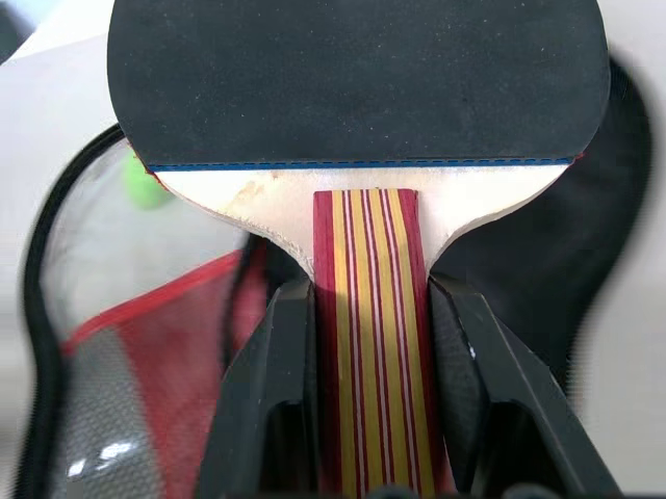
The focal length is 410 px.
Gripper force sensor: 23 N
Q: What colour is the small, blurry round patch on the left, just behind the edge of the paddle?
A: It is bright green.
Q: Point <349, 312> is how far from point <417, 468>? (Unit: mm) Number only.
A: 30
Q: Estimate how far from the lens the striped wooden handle at <373, 342> is. (Unit: mm) Number only.
A: 78
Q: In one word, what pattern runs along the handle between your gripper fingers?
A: Stripes
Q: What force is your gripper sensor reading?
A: My gripper force sensor reads 23 N.
Q: What is the direct line distance between point <328, 184> and the striped wooden handle at <373, 342>? (Unit: mm) Number only.
A: 44
Q: Where along the depth axis is point <349, 312>, counting from the camera? (Unit: mm) Number only.
A: 81
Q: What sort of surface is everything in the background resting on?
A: A plain, pale surface
